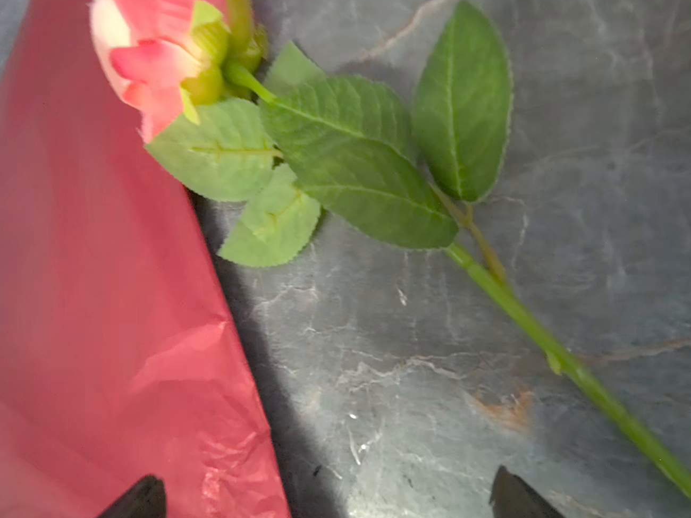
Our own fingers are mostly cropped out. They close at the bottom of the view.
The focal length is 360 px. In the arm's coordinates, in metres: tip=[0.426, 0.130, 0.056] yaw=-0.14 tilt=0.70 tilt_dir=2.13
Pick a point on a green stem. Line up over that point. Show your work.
Green stem: at (613, 405)
Where the gripper would land: (381, 439)
Gap right in the image: about 0.071 m
Gap up in the image: about 0.019 m
Image right, in the arm's axes = (cos(yaw), sin(yaw)) = (cos(-0.14), sin(-0.14)) = (0.990, -0.140)
Image up, in the arm's axes = (-sin(yaw), cos(yaw)) = (0.140, 0.990)
Move = gap right * image right + gap up * image up = 0.071 * (0.990, -0.140) + 0.019 * (0.140, 0.990) = (0.073, 0.009) m
Goal = tip + move = (0.426, 0.130) + (0.073, 0.009) = (0.499, 0.139) m
Distance to move = sqrt(0.073^2 + 0.009^2) = 0.074 m
Lined up before the move (within 0.02 m)? 0.074 >= 0.02, so no
